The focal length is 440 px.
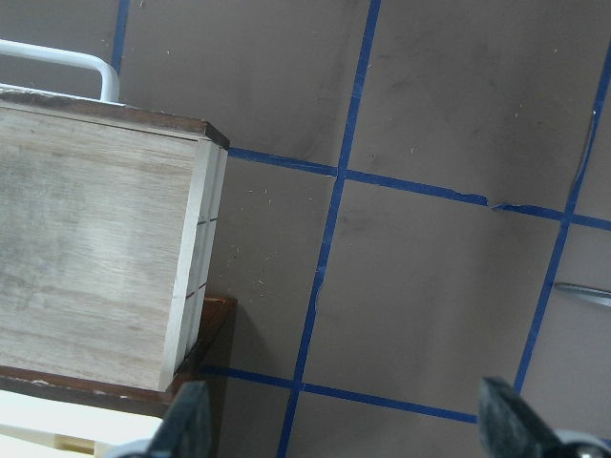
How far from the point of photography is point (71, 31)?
0.444 m

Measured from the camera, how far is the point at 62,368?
35.4 cm

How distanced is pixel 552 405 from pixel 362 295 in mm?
248

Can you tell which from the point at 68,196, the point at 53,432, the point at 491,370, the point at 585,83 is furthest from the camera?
the point at 491,370

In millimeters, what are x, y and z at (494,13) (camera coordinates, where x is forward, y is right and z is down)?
(430, 182, -211)

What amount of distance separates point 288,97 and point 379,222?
15.8cm

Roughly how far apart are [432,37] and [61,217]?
0.373 metres

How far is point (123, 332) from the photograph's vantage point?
351 millimetres

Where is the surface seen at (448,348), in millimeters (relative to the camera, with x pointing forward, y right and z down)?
(483, 154, 129)

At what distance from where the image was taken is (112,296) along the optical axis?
0.348m

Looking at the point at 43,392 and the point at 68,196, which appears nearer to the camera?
the point at 43,392

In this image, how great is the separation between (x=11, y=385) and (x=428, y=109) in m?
0.412

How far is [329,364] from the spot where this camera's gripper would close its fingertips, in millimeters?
340

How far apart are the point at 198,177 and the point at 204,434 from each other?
19.3 cm

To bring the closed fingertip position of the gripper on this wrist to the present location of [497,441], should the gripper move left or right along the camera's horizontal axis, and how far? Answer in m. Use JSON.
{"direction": "right", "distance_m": 0.044}

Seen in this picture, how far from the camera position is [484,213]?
0.460 meters

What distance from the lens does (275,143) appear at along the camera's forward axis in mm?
454

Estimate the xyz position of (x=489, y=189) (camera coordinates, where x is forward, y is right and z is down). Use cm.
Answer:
(45.6, 18.8, -4.3)

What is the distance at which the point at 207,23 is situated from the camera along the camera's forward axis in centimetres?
43.8

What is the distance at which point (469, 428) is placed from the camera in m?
0.496

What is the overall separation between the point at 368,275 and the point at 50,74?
0.389 m

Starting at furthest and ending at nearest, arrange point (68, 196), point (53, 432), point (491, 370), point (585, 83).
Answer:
point (491, 370), point (585, 83), point (68, 196), point (53, 432)

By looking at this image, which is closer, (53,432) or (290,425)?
(53,432)

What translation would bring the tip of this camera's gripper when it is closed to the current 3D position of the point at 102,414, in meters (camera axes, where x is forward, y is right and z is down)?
(0.110, -0.137, 0.055)

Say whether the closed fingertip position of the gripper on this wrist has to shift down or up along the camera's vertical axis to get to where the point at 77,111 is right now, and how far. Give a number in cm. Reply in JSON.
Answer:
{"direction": "up", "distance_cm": 13.3}

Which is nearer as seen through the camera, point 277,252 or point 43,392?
point 43,392

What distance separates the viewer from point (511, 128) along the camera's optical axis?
446 mm
